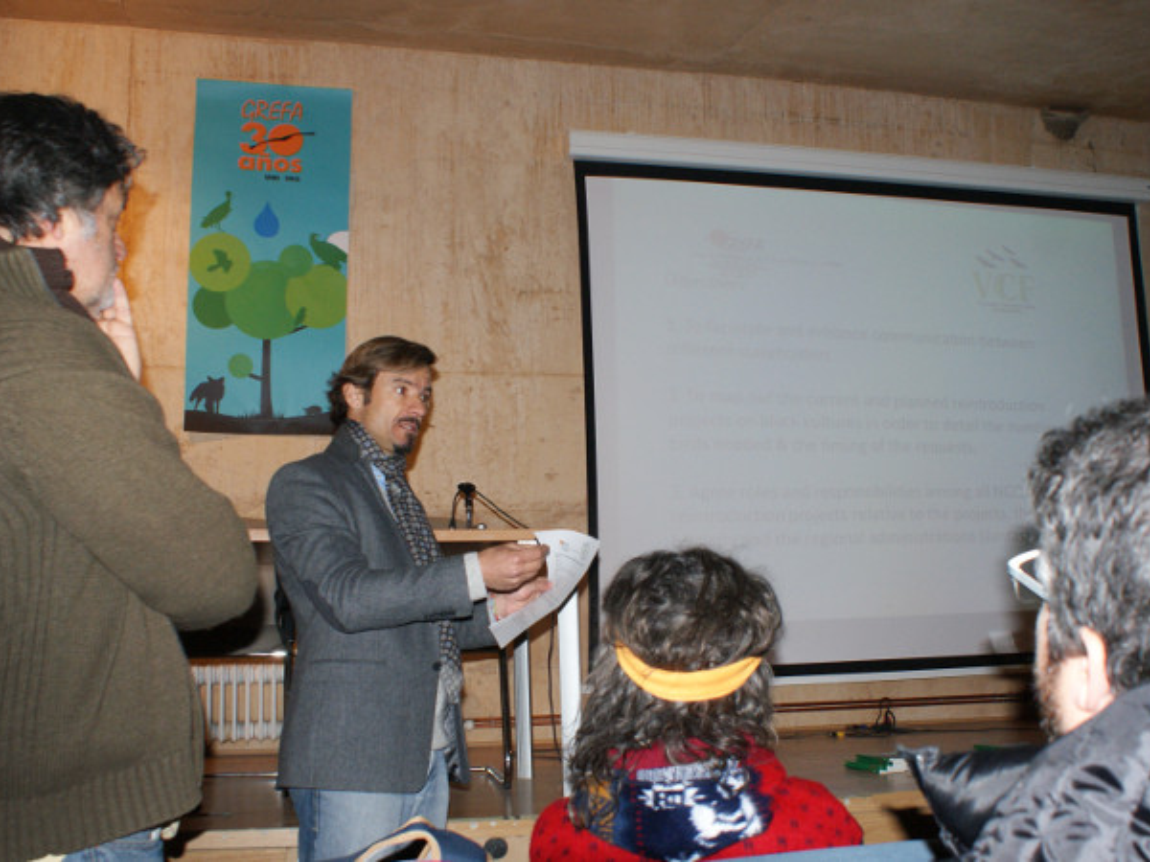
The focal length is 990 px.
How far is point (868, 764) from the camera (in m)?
3.145
